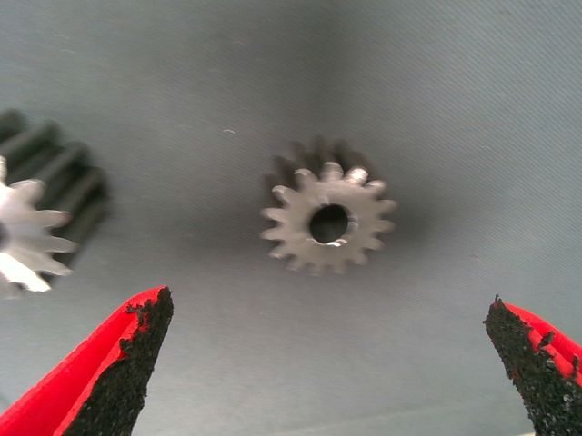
Measured from the camera, the larger gear seen at column 23, row 232 is 9.6 cm away.
Measured from the camera, the spot at pixel column 460, row 262 is 16.4 cm away.
The distance between the lens and the smaller gear seen at column 329, row 222 is 12.0 cm.
The range from the camera to the spot at pixel column 257, row 404 is 20.6 cm.
The direct distance between the larger gear seen at column 23, row 232 and the smaller gear seen at column 329, row 222 works out to 8.9 cm.
Looking through the camera, the spot at pixel column 187, row 42 is about 10.4 cm away.
The camera is separated from the spot at pixel column 99, row 271 by 14.3 cm.
